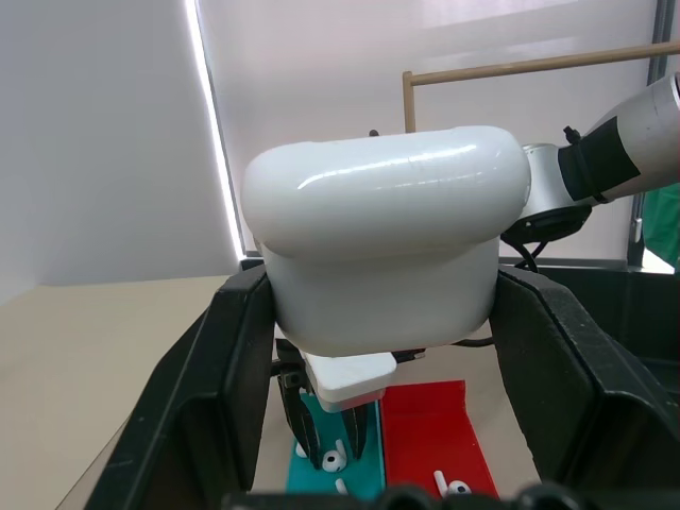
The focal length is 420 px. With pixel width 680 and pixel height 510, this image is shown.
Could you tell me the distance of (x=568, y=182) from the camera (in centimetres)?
31.6

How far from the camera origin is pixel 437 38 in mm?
895

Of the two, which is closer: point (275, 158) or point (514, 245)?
point (275, 158)

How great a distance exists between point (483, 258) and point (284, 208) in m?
0.04

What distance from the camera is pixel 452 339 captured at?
0.312ft

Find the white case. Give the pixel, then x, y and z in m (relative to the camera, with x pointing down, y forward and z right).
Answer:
[383,256], at (0.000, 0.082, 0.008)

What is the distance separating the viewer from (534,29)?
834mm

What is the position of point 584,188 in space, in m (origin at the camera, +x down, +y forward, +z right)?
(-0.051, 0.310, 0.184)

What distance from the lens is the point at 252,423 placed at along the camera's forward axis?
0.241ft

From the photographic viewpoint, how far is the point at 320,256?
0.260 ft

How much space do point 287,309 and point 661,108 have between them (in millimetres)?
298

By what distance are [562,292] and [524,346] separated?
0.49 inches

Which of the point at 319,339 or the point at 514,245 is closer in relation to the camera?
the point at 319,339

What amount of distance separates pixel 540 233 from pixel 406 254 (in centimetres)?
28.7

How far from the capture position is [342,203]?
74mm

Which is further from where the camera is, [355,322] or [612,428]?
[355,322]

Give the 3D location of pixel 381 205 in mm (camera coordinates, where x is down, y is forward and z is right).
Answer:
(-9, 74, 7)

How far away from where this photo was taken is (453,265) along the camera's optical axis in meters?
0.09
